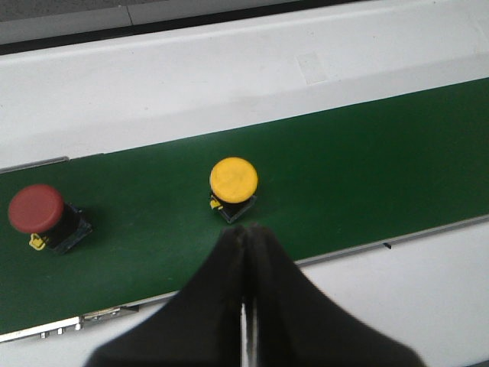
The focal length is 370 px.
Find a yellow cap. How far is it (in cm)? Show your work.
Position in the image: (233, 179)
Edge pixels: (209, 180), (257, 180)
Span in pixels = 257 - 209 = 48 px
True span ≈ 3.8 cm
Depth = focal length · true span / span in pixels = 370 · 3.8 / 48 = 29.3 cm
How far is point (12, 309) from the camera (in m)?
0.318
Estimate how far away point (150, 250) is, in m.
0.342
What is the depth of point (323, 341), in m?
0.061
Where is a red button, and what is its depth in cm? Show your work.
Position in the image: (36, 208)
Edge pixels: (36, 184), (36, 232)
Span in pixels = 232 - 184 = 48 px
True span ≈ 3.6 cm
Depth = focal length · true span / span in pixels = 370 · 3.6 / 48 = 27.8 cm
